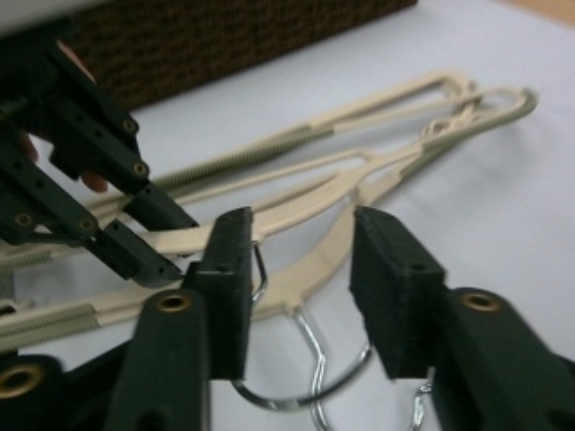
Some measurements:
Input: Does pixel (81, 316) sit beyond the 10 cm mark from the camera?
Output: yes
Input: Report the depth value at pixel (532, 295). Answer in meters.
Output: 0.203 m
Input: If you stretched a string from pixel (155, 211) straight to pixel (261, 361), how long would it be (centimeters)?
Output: 9.0 cm
